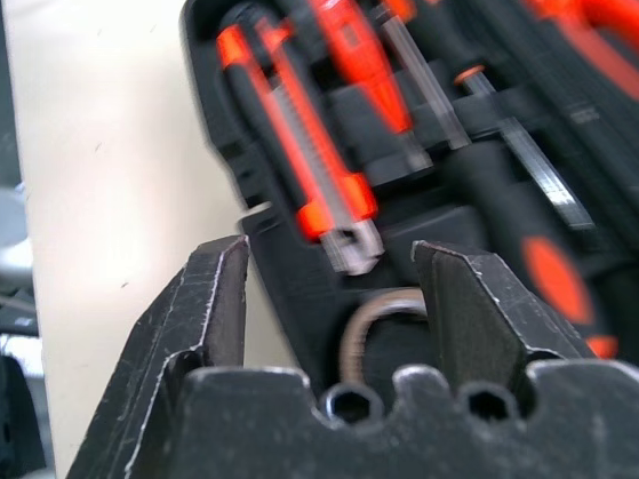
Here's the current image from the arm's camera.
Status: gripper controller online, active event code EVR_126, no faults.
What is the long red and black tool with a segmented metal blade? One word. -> Cutter
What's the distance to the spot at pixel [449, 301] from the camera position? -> about 9.2 centimeters
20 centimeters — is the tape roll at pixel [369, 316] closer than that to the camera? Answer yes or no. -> yes
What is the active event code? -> The active event code is EVR_126.
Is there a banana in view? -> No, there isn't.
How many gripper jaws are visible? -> Two jaws
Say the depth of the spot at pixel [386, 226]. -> about 18.2 centimeters
